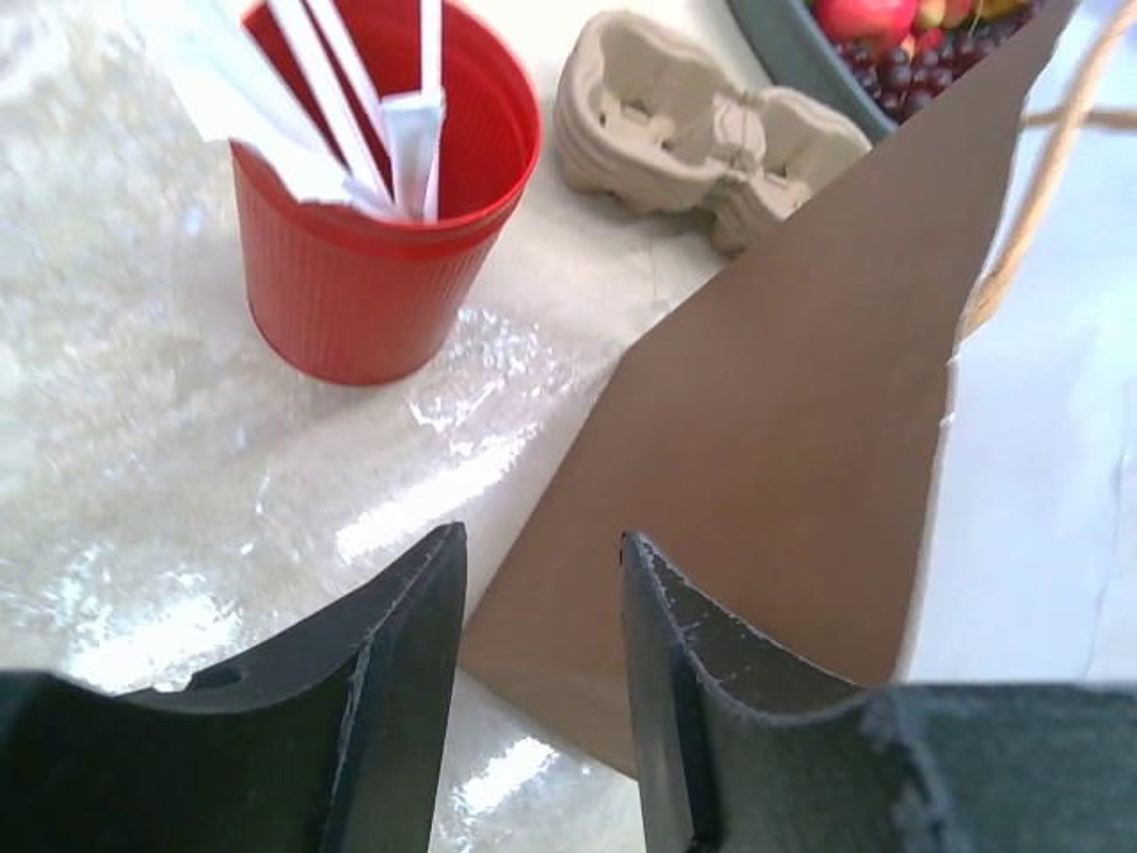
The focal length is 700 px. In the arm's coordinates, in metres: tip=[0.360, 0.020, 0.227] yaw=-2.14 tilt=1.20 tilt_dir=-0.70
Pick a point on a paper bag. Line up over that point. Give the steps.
Paper bag: pixel (759, 436)
Spot straight below the gripper: (420, 618)
Offset right in the picture ≈ 0.063 m
Offset up in the picture ≈ 0.035 m
Picture right, in the arm's axes = (cos(yaw), sin(yaw)) = (cos(-2.14), sin(-2.14)) = (-0.539, -0.842)
Picture up, in the arm's axes = (-sin(yaw), cos(yaw)) = (0.842, -0.539)
Move = offset right · picture right + offset up · picture up = 0.063 · (-0.539, -0.842) + 0.035 · (0.842, -0.539) = (-0.004, -0.072) m
New position = tip + move = (0.360, 0.020) + (-0.004, -0.072) = (0.356, -0.052) m
Distance to move = √((-0.004)² + (-0.072)²) = 0.072 m
Lined up already (within 0.02 m)? 0.072 ≥ 0.02, so no
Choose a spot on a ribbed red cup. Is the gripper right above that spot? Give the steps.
Ribbed red cup: pixel (357, 297)
Spot straight below the gripper: (420, 618)
Offset right in the picture ≈ -0.045 m
Offset up in the picture ≈ 0.111 m
Picture right, in the arm's axes = (cos(yaw), sin(yaw)) = (cos(-2.14), sin(-2.14)) = (-0.539, -0.842)
Picture up, in the arm's axes = (-sin(yaw), cos(yaw)) = (0.842, -0.539)
Move = offset right · picture right + offset up · picture up = -0.045 · (-0.539, -0.842) + 0.111 · (0.842, -0.539) = (0.118, -0.022) m
New position = tip + move = (0.360, 0.020) + (0.118, -0.022) = (0.478, -0.002) m
Distance to move = √(0.118² + (-0.022)²) = 0.120 m
Lined up (within 0.02 m)? 0.120 ≥ 0.02, so no
